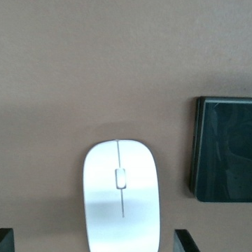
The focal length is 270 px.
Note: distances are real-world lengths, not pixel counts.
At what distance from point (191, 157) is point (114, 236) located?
8.7 centimetres

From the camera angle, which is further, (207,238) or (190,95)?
(207,238)

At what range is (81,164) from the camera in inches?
8.52

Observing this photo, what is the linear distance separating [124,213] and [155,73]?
10.8cm

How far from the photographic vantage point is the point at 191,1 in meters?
0.203

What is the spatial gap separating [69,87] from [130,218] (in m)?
0.109

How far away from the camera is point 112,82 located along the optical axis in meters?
0.207

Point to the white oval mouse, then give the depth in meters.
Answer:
[119, 204], 0.199 meters

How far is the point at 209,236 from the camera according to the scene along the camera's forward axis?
0.237 metres

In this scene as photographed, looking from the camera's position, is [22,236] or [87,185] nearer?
[87,185]

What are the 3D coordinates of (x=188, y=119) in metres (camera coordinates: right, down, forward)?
(0.049, -0.005, 0.217)

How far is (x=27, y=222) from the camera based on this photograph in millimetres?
220

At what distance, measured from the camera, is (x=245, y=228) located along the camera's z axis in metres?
0.238

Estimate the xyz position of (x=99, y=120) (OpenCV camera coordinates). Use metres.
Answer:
(-0.021, -0.004, 0.212)

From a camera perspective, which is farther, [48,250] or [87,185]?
[48,250]

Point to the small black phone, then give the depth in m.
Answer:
(241, 149), 0.210 m

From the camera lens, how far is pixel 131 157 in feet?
0.651

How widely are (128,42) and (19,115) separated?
0.099 m

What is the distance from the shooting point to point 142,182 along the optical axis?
0.198 meters
